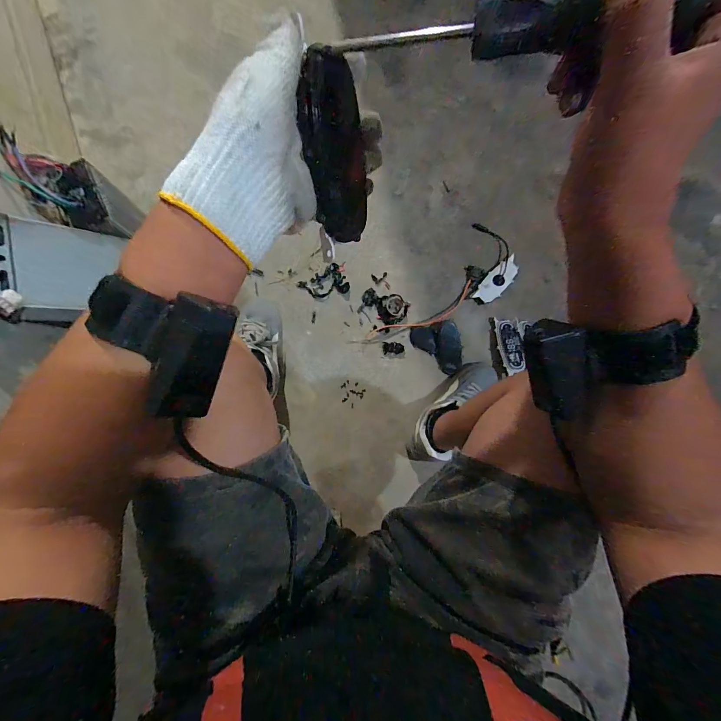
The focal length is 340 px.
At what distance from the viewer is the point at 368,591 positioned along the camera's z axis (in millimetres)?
353

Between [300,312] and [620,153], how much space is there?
673 millimetres

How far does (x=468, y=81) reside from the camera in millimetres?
852

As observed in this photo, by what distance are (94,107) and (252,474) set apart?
40.48 inches

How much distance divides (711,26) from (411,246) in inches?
26.55

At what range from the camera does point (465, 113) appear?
0.872 m

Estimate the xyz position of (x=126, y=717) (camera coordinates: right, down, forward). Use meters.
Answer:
(-0.143, 0.218, 0.205)

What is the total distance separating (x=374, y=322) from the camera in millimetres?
808

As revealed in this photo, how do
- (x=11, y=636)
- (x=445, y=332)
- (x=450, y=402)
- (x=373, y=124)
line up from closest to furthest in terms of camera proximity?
(x=11, y=636) < (x=373, y=124) < (x=450, y=402) < (x=445, y=332)

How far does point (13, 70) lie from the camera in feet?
2.117

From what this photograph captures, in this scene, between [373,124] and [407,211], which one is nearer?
[373,124]

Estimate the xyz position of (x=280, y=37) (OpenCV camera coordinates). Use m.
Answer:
(-0.051, -0.205, 0.214)

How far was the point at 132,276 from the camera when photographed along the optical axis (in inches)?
7.90

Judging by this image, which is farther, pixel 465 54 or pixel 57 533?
pixel 465 54

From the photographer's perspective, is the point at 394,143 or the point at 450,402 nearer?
the point at 450,402

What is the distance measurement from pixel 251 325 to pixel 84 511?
519mm

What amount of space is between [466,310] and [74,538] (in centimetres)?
78.9

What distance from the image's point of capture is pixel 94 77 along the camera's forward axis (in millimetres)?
819

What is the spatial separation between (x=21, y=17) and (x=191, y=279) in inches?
41.34

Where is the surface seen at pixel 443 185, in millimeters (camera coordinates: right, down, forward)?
(213, -453, 867)

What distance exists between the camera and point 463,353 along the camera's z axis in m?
0.801

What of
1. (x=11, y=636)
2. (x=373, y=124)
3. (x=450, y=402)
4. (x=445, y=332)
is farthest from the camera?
(x=445, y=332)

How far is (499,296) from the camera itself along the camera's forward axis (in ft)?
2.679
